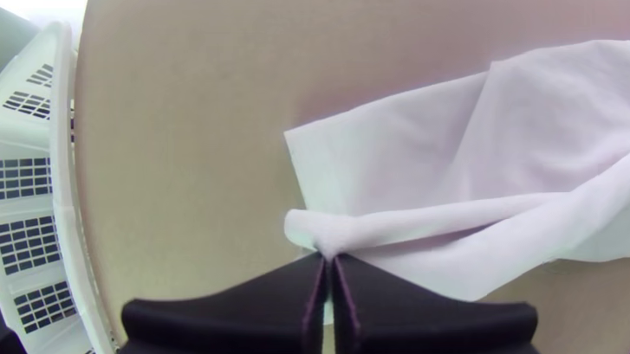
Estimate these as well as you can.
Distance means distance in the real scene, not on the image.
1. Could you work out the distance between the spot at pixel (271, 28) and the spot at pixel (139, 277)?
approx. 0.249 meters
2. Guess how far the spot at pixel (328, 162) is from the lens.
approx. 0.214 meters
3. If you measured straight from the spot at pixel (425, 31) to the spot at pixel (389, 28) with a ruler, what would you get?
approx. 0.031 meters
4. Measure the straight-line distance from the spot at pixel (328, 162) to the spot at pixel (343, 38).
approx. 0.099 meters
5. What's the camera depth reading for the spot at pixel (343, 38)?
approx. 0.217 meters
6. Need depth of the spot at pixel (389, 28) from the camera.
approx. 0.214 meters
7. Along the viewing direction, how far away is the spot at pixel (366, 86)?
approx. 0.216 meters
